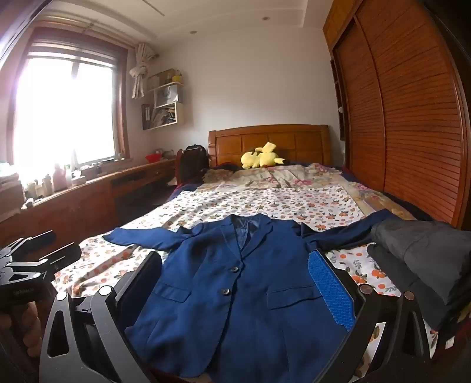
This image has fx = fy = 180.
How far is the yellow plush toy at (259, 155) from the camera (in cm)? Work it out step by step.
Real span ≈ 37.9 cm
Endpoints: (241, 159), (275, 153)
Span in pixels = √((275 − 241)² + (159 − 153)²) = 35 px
Distance = focal length × real span ÷ span in pixels = 180 × 37.9 ÷ 35 = 194.9 cm
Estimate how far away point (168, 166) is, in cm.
208.0
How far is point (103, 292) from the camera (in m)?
0.06
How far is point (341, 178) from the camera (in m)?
1.37
